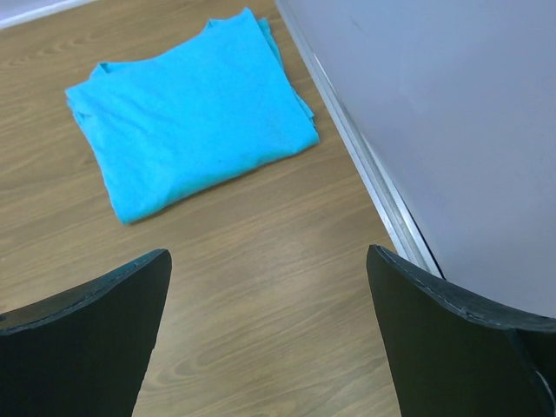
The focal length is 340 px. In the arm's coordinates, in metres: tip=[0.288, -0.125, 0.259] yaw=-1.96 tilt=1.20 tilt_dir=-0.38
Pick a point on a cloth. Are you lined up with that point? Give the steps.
Cloth: pixel (175, 123)
Going straight down, the gripper lands at: (279, 299)
Error right in the picture: about -0.122 m
Error up in the picture: about 0.200 m
Picture right, in the arm's axes = (cos(yaw), sin(yaw)) = (cos(-1.96), sin(-1.96)) = (-0.379, -0.925)
Picture up, in the arm's axes = (-sin(yaw), cos(yaw)) = (0.925, -0.379)
Move = error right * picture right + error up * picture up = -0.122 * (-0.379, -0.925) + 0.200 * (0.925, -0.379) = (0.231, 0.037) m
Goal = tip + move = (0.288, -0.125) + (0.231, 0.037) = (0.519, -0.088) m
Distance to move = sqrt(0.231^2 + 0.037^2) = 0.234 m
Lined up (within 0.02 m)? 0.234 >= 0.02, so no
